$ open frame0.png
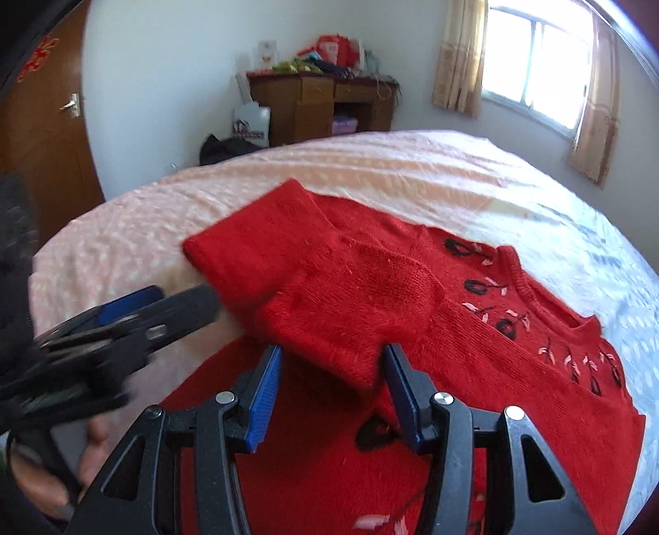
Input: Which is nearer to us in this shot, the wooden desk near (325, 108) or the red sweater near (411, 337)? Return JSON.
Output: {"answer": "red sweater"}
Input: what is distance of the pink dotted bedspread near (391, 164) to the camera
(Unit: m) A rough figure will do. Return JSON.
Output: {"answer_m": 0.34}
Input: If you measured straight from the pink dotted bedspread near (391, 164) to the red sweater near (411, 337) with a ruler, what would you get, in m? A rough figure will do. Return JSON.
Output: {"answer_m": 0.30}
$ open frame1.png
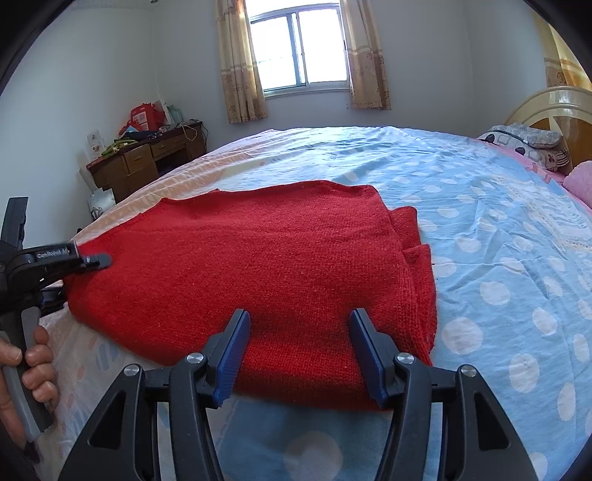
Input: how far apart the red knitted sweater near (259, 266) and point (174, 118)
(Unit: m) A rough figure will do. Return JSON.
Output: {"answer_m": 2.60}
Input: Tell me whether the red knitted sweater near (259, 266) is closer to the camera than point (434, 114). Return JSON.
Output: {"answer": true}
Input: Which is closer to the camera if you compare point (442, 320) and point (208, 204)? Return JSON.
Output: {"answer": "point (442, 320)"}
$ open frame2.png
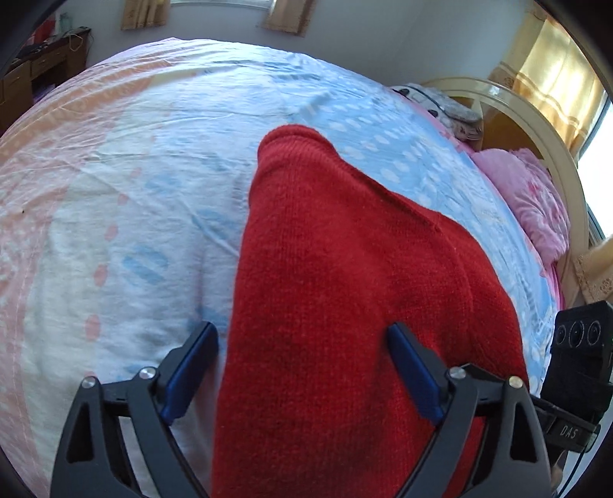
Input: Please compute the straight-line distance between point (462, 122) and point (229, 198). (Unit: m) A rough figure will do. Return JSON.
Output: {"answer_m": 1.48}
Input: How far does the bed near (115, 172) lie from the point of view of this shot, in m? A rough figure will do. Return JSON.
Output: {"answer_m": 0.14}
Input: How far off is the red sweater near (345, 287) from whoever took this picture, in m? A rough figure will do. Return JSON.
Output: {"answer_m": 0.10}
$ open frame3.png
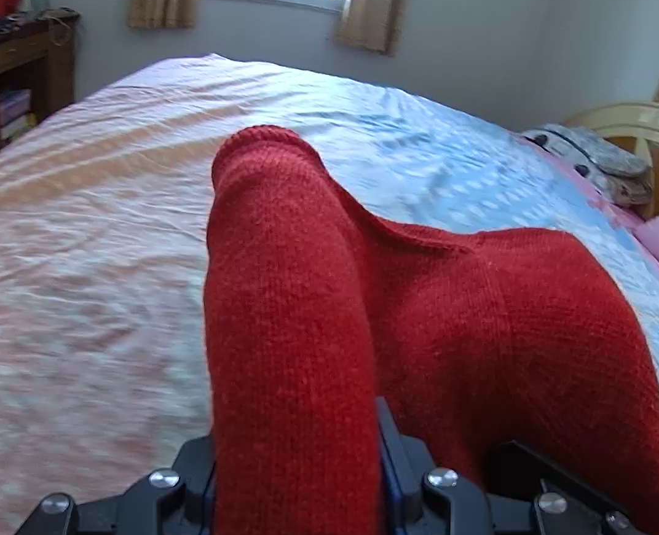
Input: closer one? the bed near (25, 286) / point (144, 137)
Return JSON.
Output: {"answer": "bed near (25, 286)"}
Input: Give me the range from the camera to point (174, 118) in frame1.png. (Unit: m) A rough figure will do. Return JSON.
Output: {"answer_m": 1.86}
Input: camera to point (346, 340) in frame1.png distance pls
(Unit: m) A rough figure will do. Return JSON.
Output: {"answer_m": 0.11}
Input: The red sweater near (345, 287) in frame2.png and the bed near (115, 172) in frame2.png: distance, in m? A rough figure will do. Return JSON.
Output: {"answer_m": 0.20}
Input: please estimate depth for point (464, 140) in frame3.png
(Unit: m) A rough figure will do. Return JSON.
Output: {"answer_m": 0.91}
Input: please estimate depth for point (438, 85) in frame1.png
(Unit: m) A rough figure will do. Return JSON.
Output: {"answer_m": 1.29}
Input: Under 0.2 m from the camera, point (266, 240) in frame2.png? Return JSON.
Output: {"answer": true}
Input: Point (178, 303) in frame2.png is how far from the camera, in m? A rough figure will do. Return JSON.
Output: {"answer_m": 0.11}
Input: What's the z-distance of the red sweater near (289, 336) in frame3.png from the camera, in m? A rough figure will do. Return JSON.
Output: {"answer_m": 0.09}
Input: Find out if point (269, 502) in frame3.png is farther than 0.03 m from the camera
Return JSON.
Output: {"answer": true}
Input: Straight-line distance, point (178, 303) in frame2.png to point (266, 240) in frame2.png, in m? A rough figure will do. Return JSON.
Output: {"answer_m": 0.06}
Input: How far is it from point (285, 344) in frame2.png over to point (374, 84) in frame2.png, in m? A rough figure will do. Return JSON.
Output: {"answer_m": 1.28}
